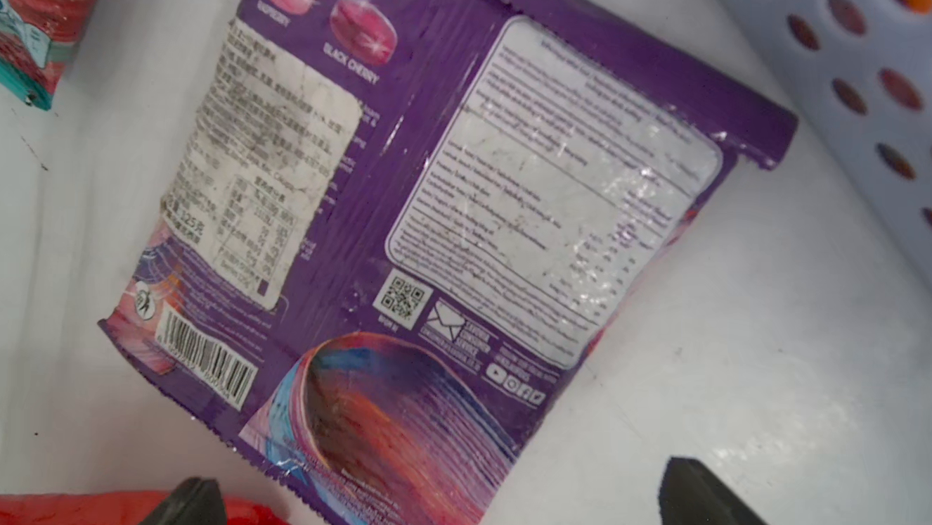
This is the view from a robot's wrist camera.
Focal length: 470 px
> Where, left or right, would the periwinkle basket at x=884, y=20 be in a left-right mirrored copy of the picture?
Left
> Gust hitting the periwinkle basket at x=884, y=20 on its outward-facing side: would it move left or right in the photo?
Left
